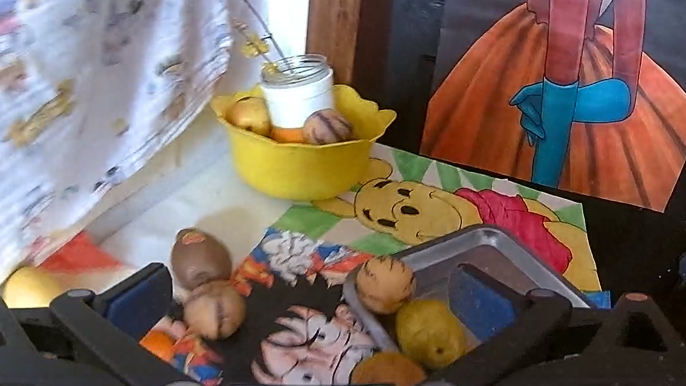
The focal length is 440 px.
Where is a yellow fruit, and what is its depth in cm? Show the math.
Pixel: (249, 113)
Opposite edges: (230, 106), (269, 119)
Size in pixels = sqrt((269 - 230)**2 + (119 - 106)**2) = 41 px
Real size ~ 5.1 cm
Distance from the camera = focal length * real size / size in pixels = 440 * 5.1 / 41 = 54.7 cm
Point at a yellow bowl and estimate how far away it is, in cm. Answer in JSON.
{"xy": [288, 171], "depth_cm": 47.7}
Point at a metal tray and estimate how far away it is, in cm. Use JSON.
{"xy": [486, 248], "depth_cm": 44.3}
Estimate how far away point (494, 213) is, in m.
0.535
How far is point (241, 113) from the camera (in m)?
0.514
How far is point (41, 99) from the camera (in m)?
0.266
